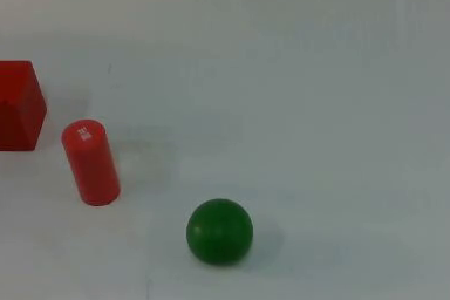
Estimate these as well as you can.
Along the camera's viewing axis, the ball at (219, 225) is 458 millimeters out.
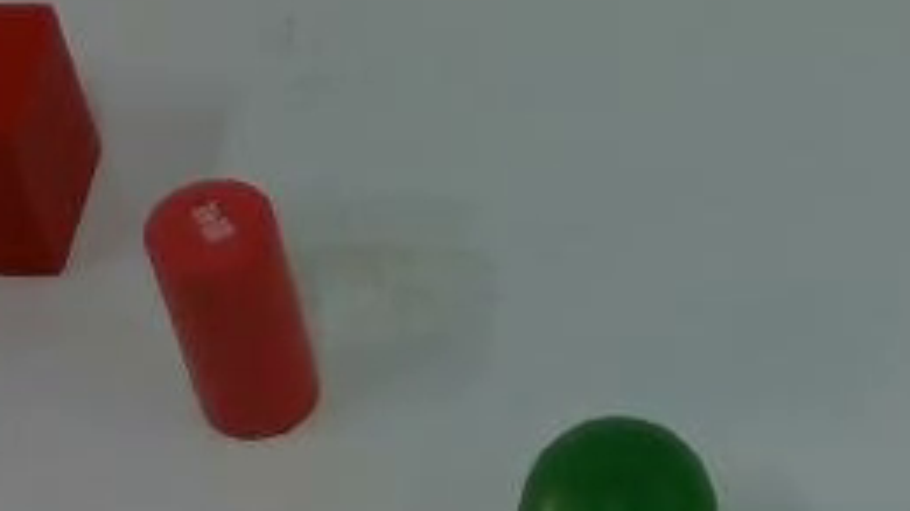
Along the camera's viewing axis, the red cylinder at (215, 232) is 470 millimeters out.
